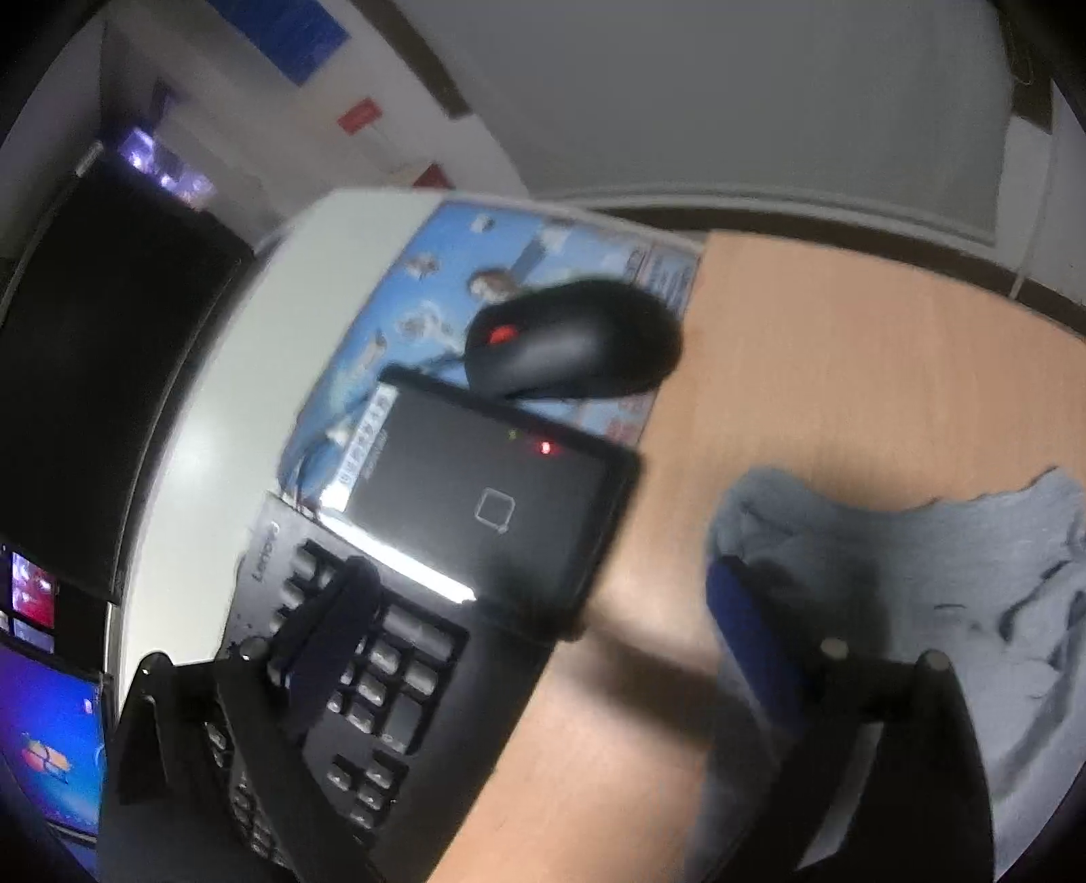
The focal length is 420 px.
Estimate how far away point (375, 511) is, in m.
0.175
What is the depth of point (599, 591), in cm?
16.0
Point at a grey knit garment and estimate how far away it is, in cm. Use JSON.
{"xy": [891, 565], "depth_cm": 11.3}
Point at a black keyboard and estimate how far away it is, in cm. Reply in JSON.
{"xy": [420, 715], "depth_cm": 14.6}
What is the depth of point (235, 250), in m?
0.341
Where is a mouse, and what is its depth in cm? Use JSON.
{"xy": [586, 338], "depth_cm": 17.8}
